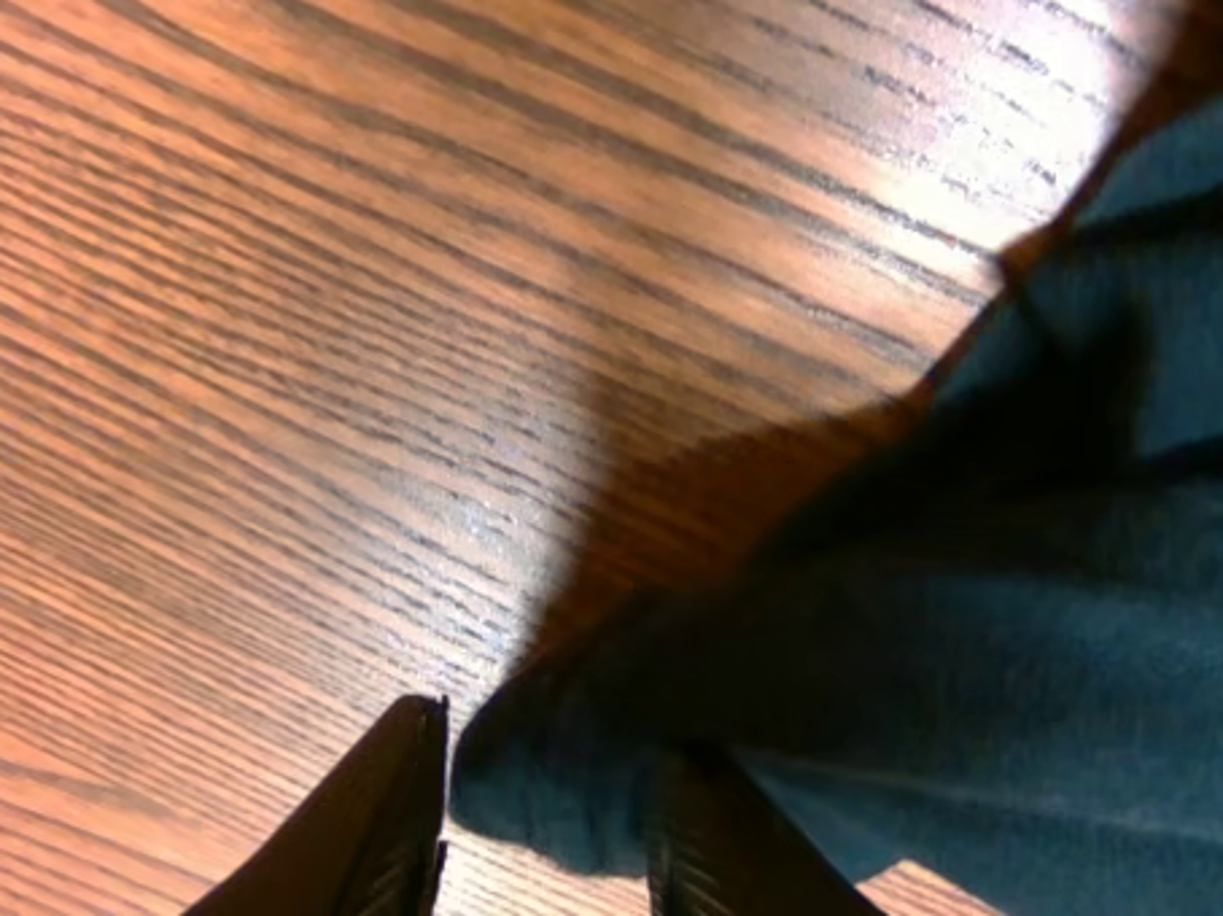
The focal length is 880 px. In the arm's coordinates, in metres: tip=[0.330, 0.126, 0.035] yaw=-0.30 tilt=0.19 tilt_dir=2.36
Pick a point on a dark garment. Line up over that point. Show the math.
Dark garment: at (1041, 669)
Going straight down, the gripper lands at: (592, 555)
Offset right in the image ~ 0.060 m
Offset up in the image ~ -0.002 m
Image right, in the arm's axes = (cos(yaw), sin(yaw)) = (cos(-0.30), sin(-0.30)) = (0.955, -0.296)
Image up, in the arm's axes = (-sin(yaw), cos(yaw)) = (0.296, 0.955)
Move = offset right * image right + offset up * image up = 0.060 * (0.955, -0.296) + (-0.002) * (0.296, 0.955) = (0.057, -0.020) m
Goal = tip + move = (0.330, 0.126) + (0.057, -0.020) = (0.387, 0.106) m
Distance to move = sqrt(0.057**2 + (-0.020)**2) = 0.060 m
Already lined up (within 0.02 m)? 0.060 >= 0.02, so no
